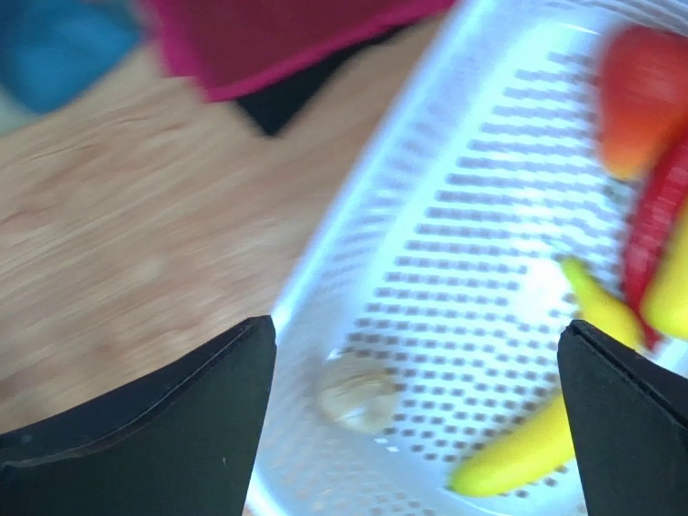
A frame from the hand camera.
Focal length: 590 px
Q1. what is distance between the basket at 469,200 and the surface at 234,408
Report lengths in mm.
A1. 259 mm

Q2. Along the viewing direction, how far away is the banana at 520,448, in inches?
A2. The depth is 13.5 in.

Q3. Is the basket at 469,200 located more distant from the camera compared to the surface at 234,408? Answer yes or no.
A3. yes

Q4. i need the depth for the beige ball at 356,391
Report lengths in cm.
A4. About 34.5 cm from the camera.

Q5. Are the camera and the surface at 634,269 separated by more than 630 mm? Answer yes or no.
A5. no

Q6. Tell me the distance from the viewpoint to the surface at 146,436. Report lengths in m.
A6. Maybe 0.086 m.

